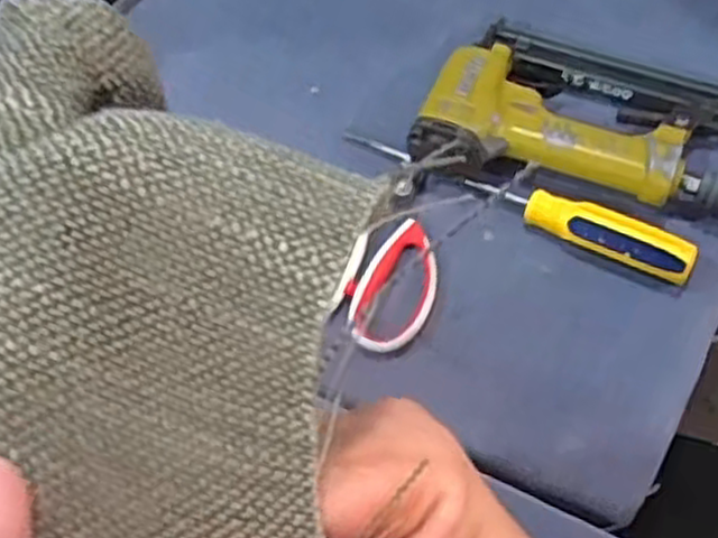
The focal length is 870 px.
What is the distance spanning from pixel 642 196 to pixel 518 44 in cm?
14.5

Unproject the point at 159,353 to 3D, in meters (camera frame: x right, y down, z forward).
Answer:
(-0.035, 0.015, 0.160)

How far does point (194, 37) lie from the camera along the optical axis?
673 millimetres

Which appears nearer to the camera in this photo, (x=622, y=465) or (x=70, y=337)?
(x=70, y=337)

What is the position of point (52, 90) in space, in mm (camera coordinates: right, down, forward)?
(-60, -35, 181)

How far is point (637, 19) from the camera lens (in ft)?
2.171

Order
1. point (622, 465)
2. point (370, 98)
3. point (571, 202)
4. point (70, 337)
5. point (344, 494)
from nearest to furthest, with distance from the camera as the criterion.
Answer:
point (70, 337), point (344, 494), point (622, 465), point (571, 202), point (370, 98)

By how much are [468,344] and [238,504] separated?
40.4 cm

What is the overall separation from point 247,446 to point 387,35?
55.4 cm

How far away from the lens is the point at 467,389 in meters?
0.541

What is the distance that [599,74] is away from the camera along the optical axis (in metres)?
0.617

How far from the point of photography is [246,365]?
162mm

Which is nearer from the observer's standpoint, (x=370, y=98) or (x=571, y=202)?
(x=571, y=202)

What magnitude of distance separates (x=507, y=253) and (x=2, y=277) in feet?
1.505

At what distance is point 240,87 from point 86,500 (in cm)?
52.6

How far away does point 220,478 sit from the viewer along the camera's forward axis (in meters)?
0.160

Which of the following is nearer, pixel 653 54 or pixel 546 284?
pixel 546 284

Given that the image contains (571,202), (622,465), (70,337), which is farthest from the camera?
(571,202)

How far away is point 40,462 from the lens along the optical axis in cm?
14.7

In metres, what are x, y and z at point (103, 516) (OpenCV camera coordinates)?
(-0.043, 0.042, 0.150)

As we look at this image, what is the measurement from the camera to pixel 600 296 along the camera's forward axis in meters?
0.562

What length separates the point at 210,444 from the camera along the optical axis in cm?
16.0

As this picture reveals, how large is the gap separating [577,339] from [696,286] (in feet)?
0.281
